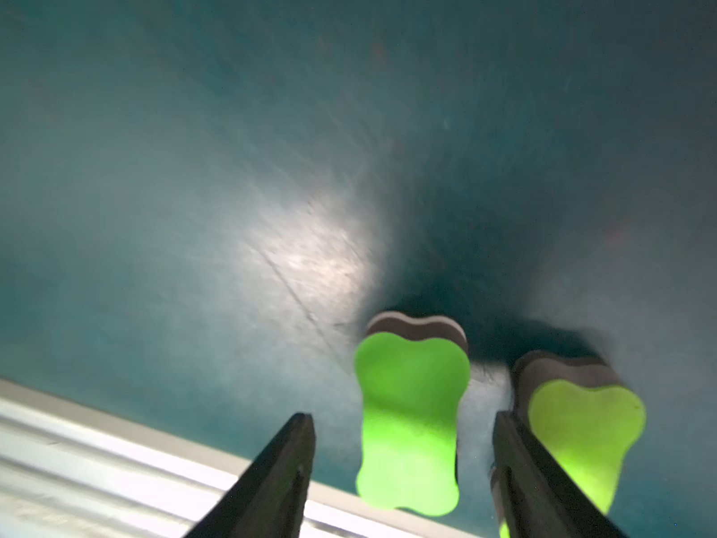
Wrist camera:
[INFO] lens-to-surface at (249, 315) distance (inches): 5
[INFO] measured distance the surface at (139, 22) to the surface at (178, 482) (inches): 8
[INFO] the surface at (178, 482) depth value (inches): 7
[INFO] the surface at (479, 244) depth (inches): 4
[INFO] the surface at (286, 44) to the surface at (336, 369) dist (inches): 4
